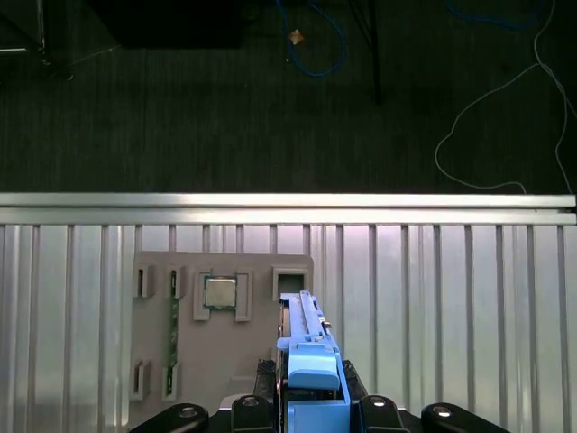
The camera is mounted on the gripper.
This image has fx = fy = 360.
Of pixel [473, 77] and pixel [166, 240], the one with the larger depth is pixel [473, 77].
The camera is separated from pixel [121, 354] by 41.0 centimetres.
The camera depth at pixel [209, 48] is 125.9 centimetres.
Pixel [103, 213] sits 41.7 centimetres from the camera.
Along the camera's viewing axis, pixel [421, 397] is 42.2 centimetres out.
Pixel [188, 225] sits 42.0 centimetres from the camera.
